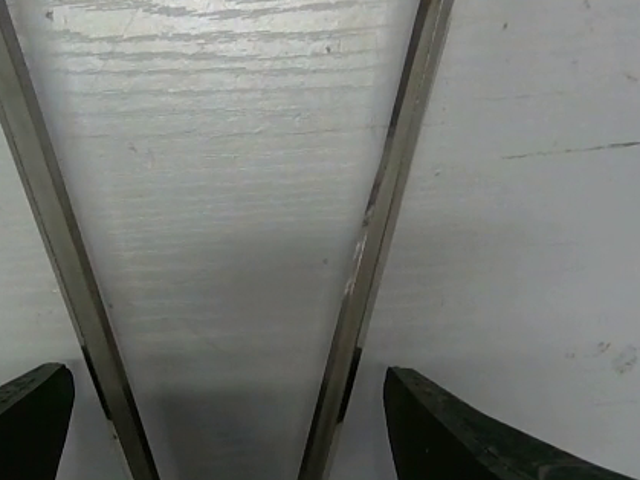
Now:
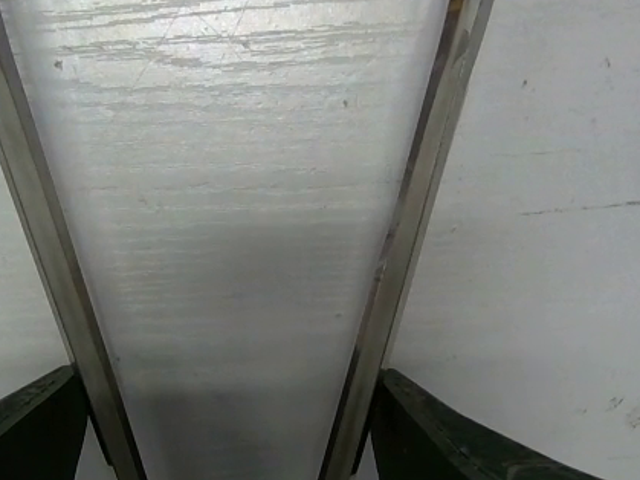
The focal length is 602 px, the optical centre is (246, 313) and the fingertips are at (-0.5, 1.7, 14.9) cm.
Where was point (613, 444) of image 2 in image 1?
[601, 389]
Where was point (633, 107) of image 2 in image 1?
[613, 49]
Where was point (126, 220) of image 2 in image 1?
[118, 168]
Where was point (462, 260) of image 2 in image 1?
[447, 205]
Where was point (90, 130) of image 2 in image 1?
[82, 79]
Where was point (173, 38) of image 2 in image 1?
out of view
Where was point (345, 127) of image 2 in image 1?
[329, 73]
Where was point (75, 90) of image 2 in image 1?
[66, 40]
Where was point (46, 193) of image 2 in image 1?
[41, 141]
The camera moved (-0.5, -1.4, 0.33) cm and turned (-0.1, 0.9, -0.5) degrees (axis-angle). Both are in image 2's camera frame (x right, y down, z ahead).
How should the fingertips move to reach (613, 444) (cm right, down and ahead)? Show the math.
Match in image 1: (601, 389)
Lens distortion: small
With the camera's turn undone = (601, 389) rotated by (0.1, -0.9, 0.5) degrees = (588, 390)
Disparity in y = 390 - 444 = -54 px
Pixels from centre = 390 - 313 = 77 px
Depth = (focal length · move down - pixels from centre · move ahead) / disparity = (602 · (-1.4) - 77 · 0.33) / (-54) = (-842.8 - 25.41) / (-54) = -868.21 / (-54) = 16.1 cm
Right of the camera = (x - centre x) · depth / focal length = (613 - 246) · 16.1 / 602 = 9.8 cm
Down from the camera = (y - centre y) · depth / focal length = (444 - 313) · 16.1 / 602 = 3.5 cm
From the fingertips = (right, down, depth) - fingertips = (9.8, 3.5, 16.1) - (-0.5, 1.7, 14.9) = (10.3, 1.8, 1.2) cm
Would the fingertips close on that exact spot? no
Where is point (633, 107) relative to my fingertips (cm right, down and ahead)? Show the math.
Match in image 1: (613, 49)
Lens distortion: small
With the camera's turn undone = (613, 49) rotated by (0.1, -0.9, 0.5) degrees = (603, 53)
Disparity in y = 53 - 107 = -54 px
Pixels from centre = 53 - 313 = -260 px
Depth = (focal length · move down - pixels from centre · move ahead) / disparity = (602 · (-1.4) - (-260) · 0.33) / (-54) = (-842.8 - (-85.8)) / (-54) = -757 / (-54) = 14.0 cm
Right of the camera = (x - centre x) · depth / focal length = (633 - 246) · 14.0 / 602 = 9.0 cm
Down from the camera = (y - centre y) · depth / focal length = (107 - 313) · 14.0 / 602 = -4.8 cm
From the fingertips = (right, down, depth) - fingertips = (9.0, -4.8, 14.0) - (-0.5, 1.7, 14.9) = (9.5, -6.5, -0.9) cm
Would the fingertips close on that exact spot? no
